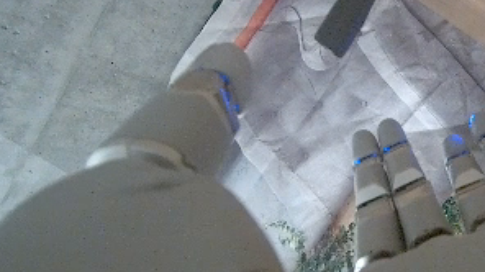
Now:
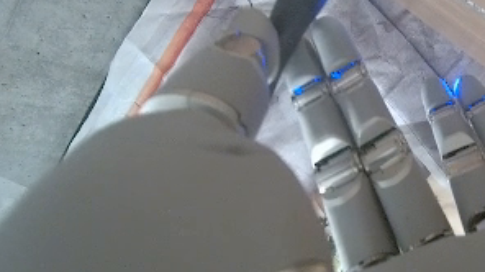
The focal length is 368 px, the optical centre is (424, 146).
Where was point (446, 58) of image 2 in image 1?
[483, 64]
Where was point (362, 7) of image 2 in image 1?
[404, 19]
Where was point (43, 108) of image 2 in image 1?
[111, 113]
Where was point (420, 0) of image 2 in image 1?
[462, 4]
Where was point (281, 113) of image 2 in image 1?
[323, 118]
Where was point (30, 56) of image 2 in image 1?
[105, 65]
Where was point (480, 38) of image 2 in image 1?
out of view
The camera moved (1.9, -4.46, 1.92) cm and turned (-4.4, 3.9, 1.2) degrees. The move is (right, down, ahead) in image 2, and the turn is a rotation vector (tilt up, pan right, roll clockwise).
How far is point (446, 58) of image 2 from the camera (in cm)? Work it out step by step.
In image 1: (483, 64)
Lens distortion: small, but non-square pixels can throw off triangulation
Depth by eye ≈ 58.3 cm
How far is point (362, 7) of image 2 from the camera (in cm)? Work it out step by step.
In image 1: (404, 19)
Lens distortion: small, but non-square pixels can throw off triangulation
Depth by eye ≈ 63.3 cm
